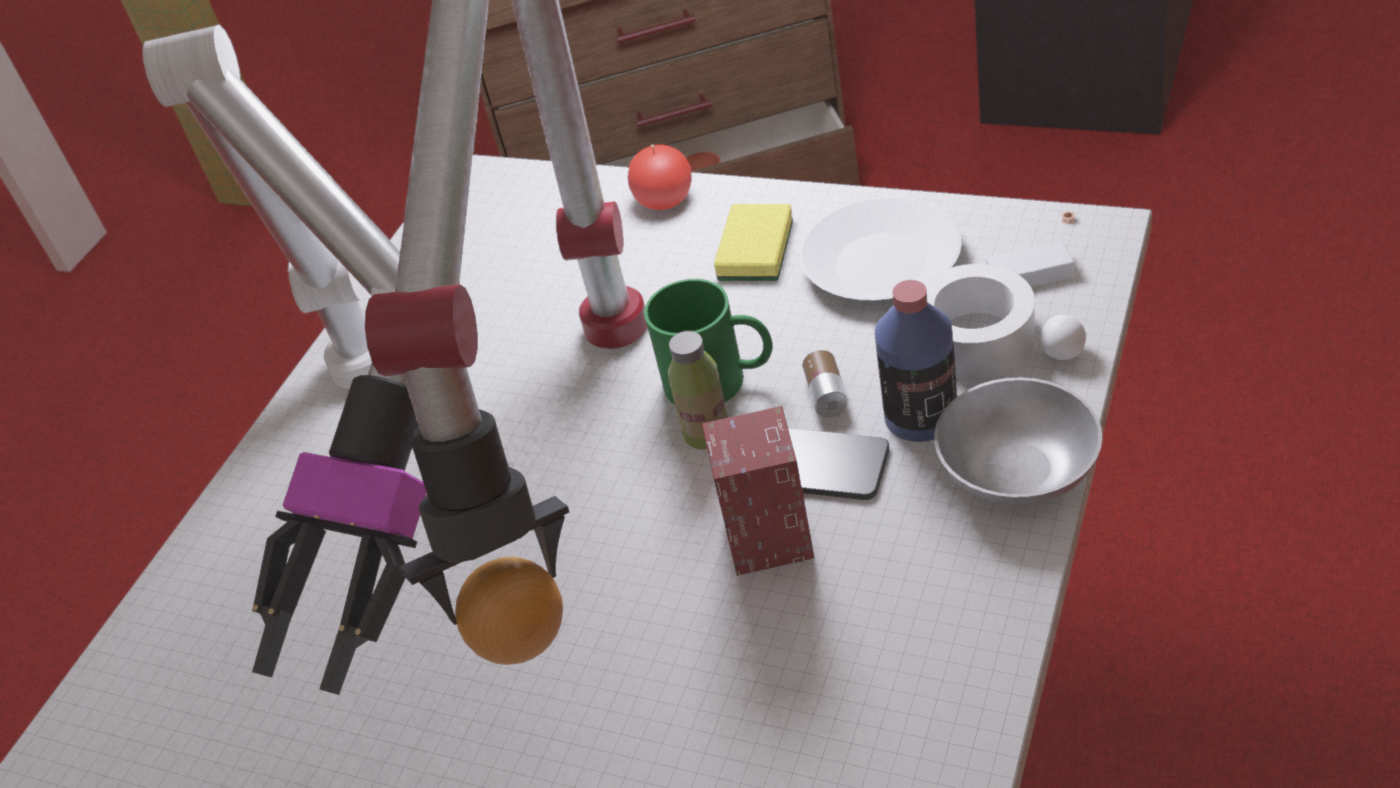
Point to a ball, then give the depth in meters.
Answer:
[1063,337], 1.403 meters

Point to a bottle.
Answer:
(694, 387)

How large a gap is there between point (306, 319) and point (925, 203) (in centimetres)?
152.5

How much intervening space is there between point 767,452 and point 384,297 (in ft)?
1.314

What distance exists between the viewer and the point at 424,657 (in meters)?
1.305

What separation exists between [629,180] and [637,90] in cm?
94.6

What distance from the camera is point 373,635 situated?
3.730ft

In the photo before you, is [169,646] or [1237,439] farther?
[1237,439]

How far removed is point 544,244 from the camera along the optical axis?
5.579 ft

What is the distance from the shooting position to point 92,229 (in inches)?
120.21

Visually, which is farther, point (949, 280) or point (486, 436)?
point (949, 280)

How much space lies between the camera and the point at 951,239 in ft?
5.106

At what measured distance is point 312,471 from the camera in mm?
1177

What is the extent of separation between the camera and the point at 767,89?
8.684ft

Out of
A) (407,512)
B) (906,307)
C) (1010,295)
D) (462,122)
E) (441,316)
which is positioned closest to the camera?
(441,316)

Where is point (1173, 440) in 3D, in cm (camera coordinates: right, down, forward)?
(70.0, 6.9, 221.8)

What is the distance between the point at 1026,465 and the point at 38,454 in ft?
6.364

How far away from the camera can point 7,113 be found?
2.818 meters

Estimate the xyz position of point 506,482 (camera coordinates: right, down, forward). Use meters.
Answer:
(-0.128, 0.059, 0.996)
